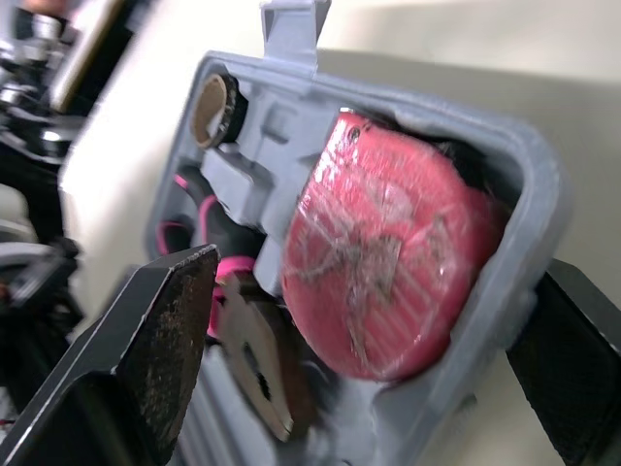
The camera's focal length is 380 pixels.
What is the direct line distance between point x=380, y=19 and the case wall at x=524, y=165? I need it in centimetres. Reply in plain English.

In the real scene, point x=380, y=19 and the case wall at x=524, y=165 are separated by 11.8 centimetres, point to point.

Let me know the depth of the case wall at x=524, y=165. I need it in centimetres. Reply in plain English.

The camera sees the case wall at x=524, y=165 at a depth of 7.2 centimetres.

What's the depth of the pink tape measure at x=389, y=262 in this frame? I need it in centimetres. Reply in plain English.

The distance between the lens and the pink tape measure at x=389, y=262 is 8.5 centimetres.

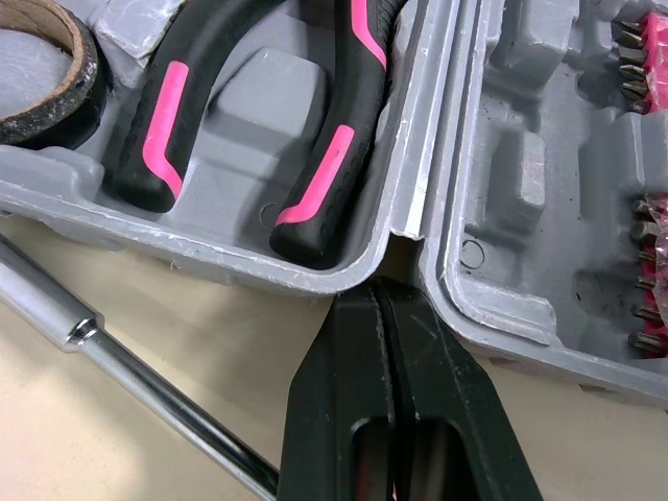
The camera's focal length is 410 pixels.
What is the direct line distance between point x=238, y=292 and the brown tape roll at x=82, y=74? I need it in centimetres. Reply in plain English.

In the real scene, point x=238, y=292 and the brown tape roll at x=82, y=74 are separated by 5.9 centimetres, point to point.

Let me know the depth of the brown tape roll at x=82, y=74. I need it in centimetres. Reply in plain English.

The camera sees the brown tape roll at x=82, y=74 at a depth of 8.8 centimetres.

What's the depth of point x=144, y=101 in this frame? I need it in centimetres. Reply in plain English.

The distance between the lens and point x=144, y=101 is 8.8 centimetres.

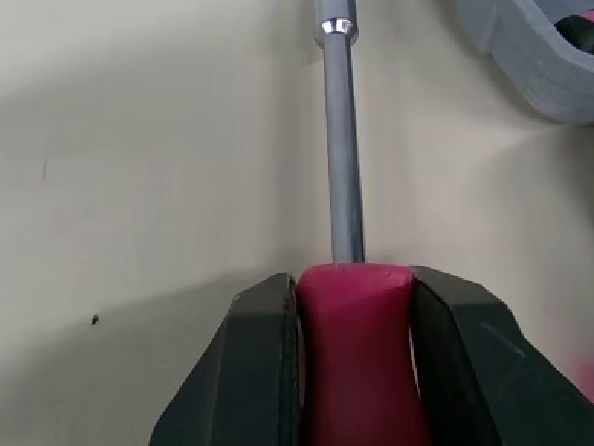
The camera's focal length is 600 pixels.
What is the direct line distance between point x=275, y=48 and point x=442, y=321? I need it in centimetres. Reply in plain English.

In the real scene, point x=275, y=48 and point x=442, y=321 are separated by 7.6 centimetres, point to point.

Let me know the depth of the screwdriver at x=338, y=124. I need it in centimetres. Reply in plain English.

The camera sees the screwdriver at x=338, y=124 at a depth of 11.4 centimetres.

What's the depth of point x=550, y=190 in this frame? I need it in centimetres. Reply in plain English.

The distance between the lens and point x=550, y=190 is 11.6 centimetres.

